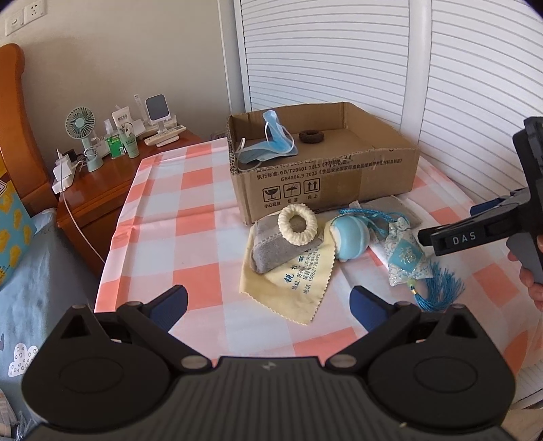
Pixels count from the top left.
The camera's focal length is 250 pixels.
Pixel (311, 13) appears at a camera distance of 53 cm.
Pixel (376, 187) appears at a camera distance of 32 cm.
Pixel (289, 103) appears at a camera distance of 83 cm.
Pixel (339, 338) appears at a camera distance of 20 cm.
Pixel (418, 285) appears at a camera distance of 23 cm.
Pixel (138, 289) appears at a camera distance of 26 cm.
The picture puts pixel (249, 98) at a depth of 101 cm.
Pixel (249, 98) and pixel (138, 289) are 99 cm apart.
